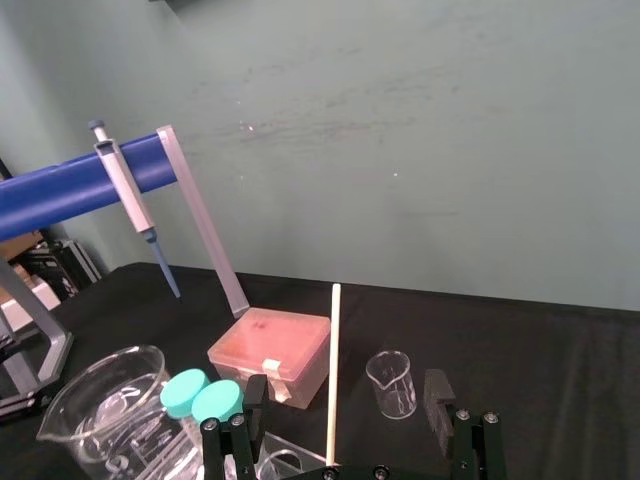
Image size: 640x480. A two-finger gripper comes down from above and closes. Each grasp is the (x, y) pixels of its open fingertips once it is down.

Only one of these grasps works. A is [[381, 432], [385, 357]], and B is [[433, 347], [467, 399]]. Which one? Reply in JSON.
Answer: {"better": "A", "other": "misses"}

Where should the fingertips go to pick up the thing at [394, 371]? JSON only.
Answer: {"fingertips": [[361, 397], [426, 382]]}

